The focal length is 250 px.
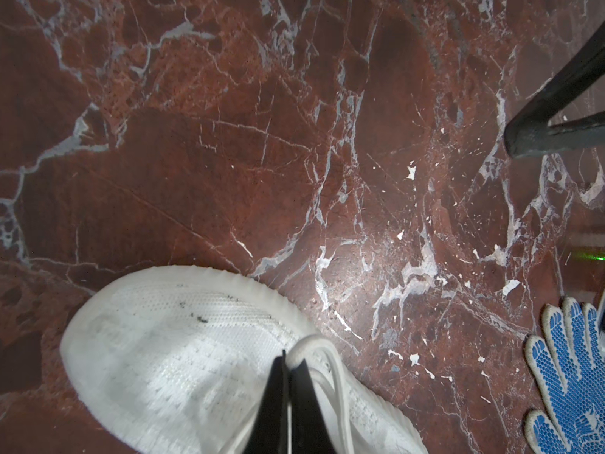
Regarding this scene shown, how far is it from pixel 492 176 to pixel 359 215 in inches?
6.24

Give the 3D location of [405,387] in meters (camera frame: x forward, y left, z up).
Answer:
(0.209, -0.082, -0.120)

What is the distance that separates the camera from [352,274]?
0.629 feet

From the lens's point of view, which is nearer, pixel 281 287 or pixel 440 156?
pixel 281 287

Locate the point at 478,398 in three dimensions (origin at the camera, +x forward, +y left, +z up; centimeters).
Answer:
(24.3, -16.0, -14.7)

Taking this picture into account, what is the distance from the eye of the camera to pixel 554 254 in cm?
29.4

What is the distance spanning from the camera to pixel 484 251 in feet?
0.820

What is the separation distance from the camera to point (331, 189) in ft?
0.609

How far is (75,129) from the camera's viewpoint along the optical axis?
0.126 metres

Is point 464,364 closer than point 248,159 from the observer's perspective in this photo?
No

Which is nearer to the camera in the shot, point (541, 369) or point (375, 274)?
point (375, 274)

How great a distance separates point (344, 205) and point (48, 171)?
0.173 meters

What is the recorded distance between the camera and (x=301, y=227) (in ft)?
0.578

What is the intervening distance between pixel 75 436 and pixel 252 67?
0.218m

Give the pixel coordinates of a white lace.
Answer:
[315, 345]

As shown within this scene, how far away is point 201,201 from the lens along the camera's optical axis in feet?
0.494

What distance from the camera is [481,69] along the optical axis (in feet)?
0.832

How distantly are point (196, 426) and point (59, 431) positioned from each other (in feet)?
0.243
